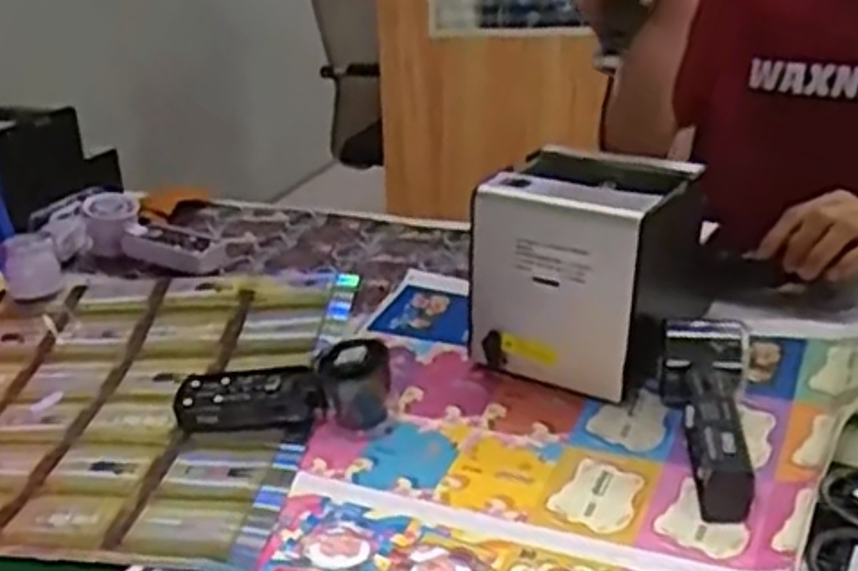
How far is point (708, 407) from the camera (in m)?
0.62
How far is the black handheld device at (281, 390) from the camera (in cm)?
74.7
